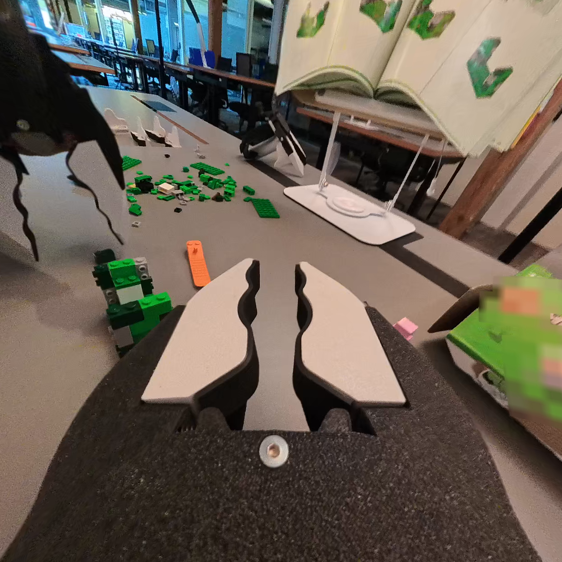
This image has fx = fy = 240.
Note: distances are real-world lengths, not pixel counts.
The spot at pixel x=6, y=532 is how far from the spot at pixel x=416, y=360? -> ~182 mm
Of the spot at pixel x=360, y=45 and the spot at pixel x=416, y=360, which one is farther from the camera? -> The spot at pixel x=360, y=45
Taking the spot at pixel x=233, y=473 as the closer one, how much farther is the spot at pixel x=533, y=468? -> ~123 mm
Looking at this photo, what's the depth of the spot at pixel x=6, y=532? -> ~102 mm
